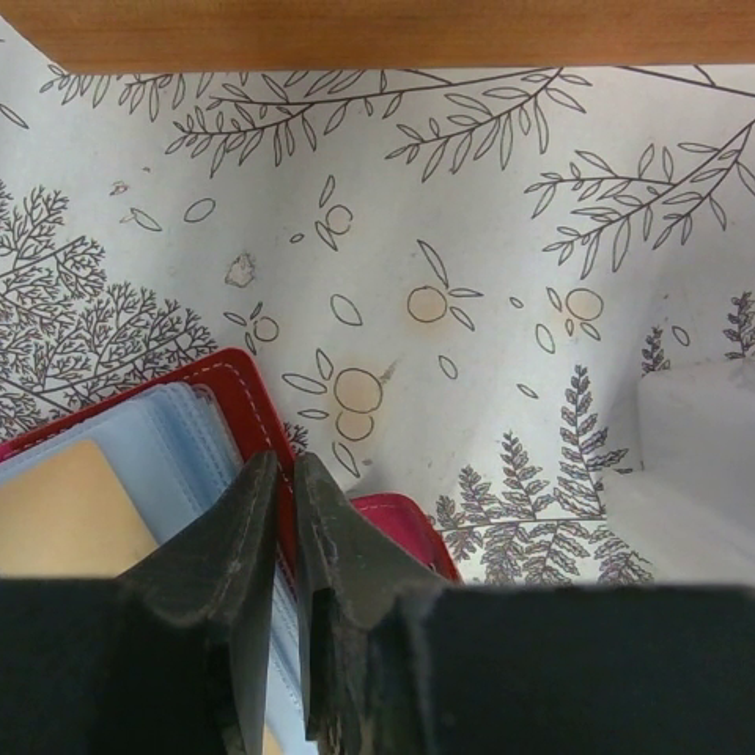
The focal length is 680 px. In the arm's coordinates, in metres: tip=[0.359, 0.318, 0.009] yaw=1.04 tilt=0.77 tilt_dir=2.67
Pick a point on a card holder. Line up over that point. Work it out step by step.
Card holder: pixel (224, 383)
Going straight down, the gripper lands at: (284, 464)
Error right in the picture ~ -0.013 m
Error up in the picture ~ 0.019 m
Picture right, in the arm's axes = (cos(yaw), sin(yaw)) = (cos(1.04), sin(1.04)) = (0.506, 0.862)
Picture up, in the arm's axes = (-sin(yaw), cos(yaw)) = (-0.862, 0.506)
Move = error right * picture right + error up * picture up = -0.013 * (0.506, 0.862) + 0.019 * (-0.862, 0.506) = (-0.023, -0.002) m
Target = tip + move = (0.359, 0.318) + (-0.023, -0.002) = (0.336, 0.316) m
Distance to move = sqrt((-0.023)**2 + (-0.002)**2) = 0.023 m
Lined up already (within 0.02 m)? 0.023 >= 0.02, so no
